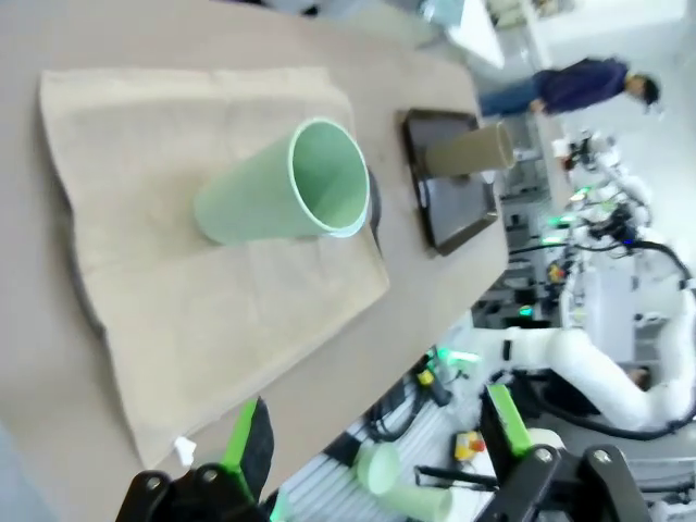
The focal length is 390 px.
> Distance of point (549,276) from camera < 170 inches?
Yes.
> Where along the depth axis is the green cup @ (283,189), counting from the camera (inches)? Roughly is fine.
Roughly 10 inches.
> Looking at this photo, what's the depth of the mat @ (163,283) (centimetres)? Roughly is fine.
Roughly 34 centimetres from the viewpoint.
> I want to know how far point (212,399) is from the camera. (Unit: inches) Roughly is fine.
Roughly 14 inches from the viewpoint.
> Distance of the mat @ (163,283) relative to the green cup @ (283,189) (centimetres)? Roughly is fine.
Straight line: 16 centimetres.
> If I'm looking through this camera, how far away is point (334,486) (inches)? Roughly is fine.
I'd estimate 28 inches.
